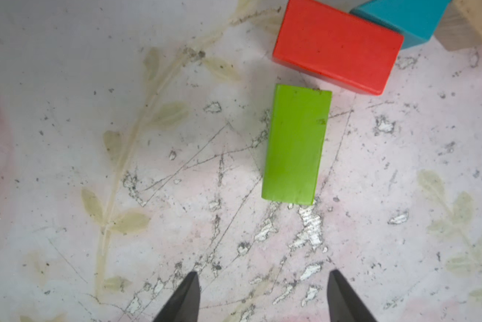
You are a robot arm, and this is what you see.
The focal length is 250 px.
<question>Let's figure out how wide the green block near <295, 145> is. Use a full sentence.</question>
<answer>In reality, the green block near <295, 145> is 2.9 centimetres wide.</answer>
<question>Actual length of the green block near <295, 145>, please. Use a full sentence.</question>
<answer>The length of the green block near <295, 145> is about 5.9 centimetres.</answer>
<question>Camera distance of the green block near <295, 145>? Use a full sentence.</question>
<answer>From where the picture was taken, the green block near <295, 145> is about 13.3 centimetres away.</answer>
